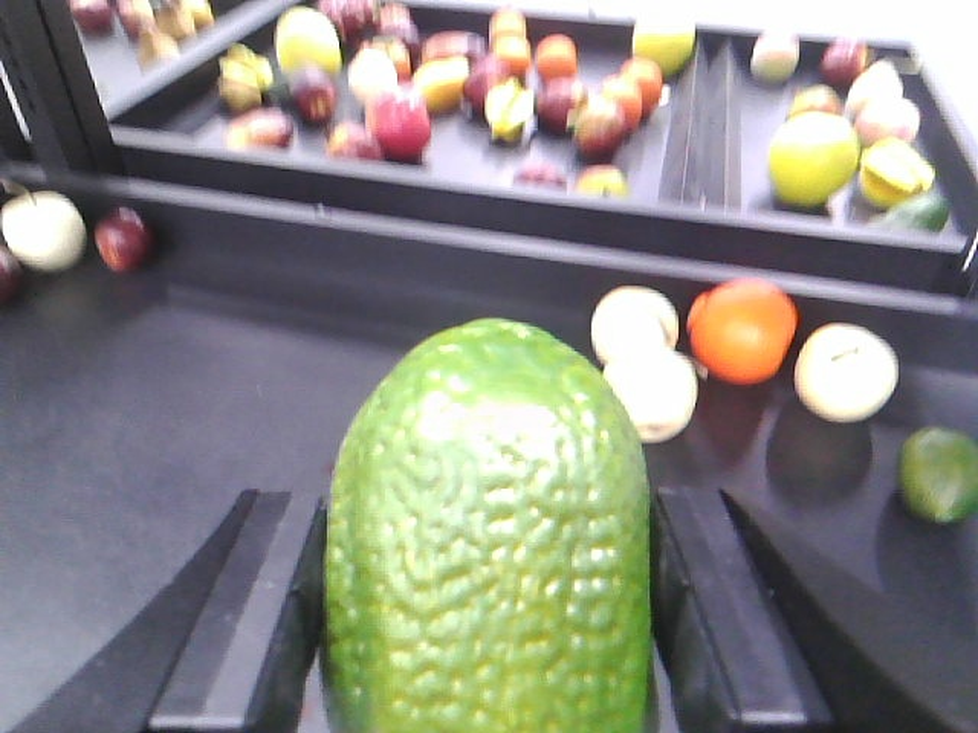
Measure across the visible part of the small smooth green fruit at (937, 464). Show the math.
Real size ≈ 8.0 cm
Edges: (937, 426), (937, 523)
Apparent size = 523 − 426 = 97 px
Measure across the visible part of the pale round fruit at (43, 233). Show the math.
Real size ≈ 9.3 cm
Edges: (43, 191), (43, 272)
Apparent size = 272 − 191 = 81 px
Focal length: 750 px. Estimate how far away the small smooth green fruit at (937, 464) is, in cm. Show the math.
Distance from the camera = focal length × real size ÷ apparent size = 750 × 8.0 ÷ 97 = 61.9 cm
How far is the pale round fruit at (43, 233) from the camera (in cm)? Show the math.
Distance from the camera = focal length × real size ÷ apparent size = 750 × 9.3 ÷ 81 = 86.1 cm
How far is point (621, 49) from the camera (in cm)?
141.9
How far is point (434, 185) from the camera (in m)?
0.895
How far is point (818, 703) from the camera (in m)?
0.080
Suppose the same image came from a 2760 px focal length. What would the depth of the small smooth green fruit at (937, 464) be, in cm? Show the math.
Distance from the camera = focal length × real size ÷ apparent size = 2760 × 8.0 ÷ 97 = 227.6 cm
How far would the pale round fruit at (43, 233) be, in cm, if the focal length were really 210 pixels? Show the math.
Distance from the camera = focal length × real size ÷ apparent size = 210 × 9.3 ÷ 81 = 24.1 cm
